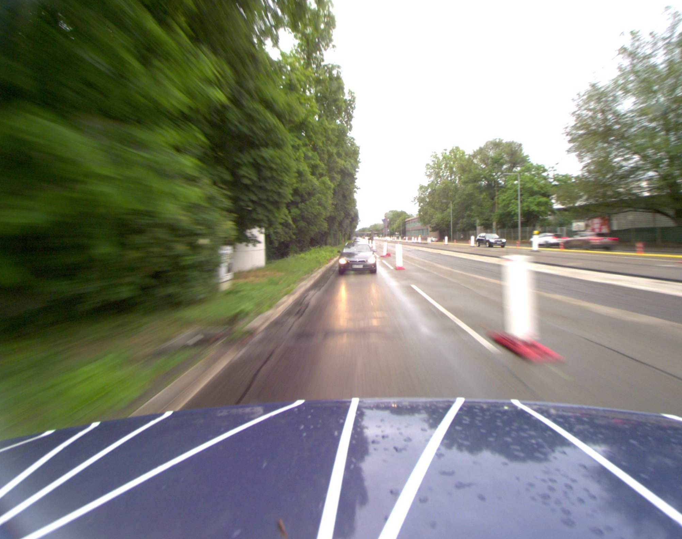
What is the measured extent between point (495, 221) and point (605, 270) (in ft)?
157

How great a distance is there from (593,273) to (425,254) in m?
18.7

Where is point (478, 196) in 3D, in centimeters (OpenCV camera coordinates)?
(3487, -1843, 7561)

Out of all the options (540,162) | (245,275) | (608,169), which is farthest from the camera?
(540,162)

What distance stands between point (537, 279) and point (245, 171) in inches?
456

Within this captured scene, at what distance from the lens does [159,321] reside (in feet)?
22.0

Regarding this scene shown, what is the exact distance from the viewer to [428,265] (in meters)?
19.2

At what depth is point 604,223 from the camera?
31907 mm

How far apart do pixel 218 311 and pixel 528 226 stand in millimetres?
54499

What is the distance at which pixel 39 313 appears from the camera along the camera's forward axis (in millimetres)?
6818

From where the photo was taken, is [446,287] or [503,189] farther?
[503,189]

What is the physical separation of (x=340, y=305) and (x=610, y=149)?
33.1 meters

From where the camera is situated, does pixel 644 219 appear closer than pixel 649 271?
No

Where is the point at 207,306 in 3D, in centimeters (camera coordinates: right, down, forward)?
(-330, 88, 806)

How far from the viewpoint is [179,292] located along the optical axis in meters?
6.68

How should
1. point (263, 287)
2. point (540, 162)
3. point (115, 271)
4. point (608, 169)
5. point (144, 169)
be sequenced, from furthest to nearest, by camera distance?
point (540, 162) > point (608, 169) > point (263, 287) > point (115, 271) > point (144, 169)

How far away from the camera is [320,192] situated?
26703mm

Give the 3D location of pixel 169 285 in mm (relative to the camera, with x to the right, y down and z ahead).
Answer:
(-3523, 293, 6673)

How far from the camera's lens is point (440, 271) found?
15712 mm

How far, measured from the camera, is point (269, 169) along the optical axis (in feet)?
33.7

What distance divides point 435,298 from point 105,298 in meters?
7.70

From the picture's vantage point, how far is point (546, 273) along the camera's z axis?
1350 cm

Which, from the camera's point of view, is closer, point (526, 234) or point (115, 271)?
point (115, 271)
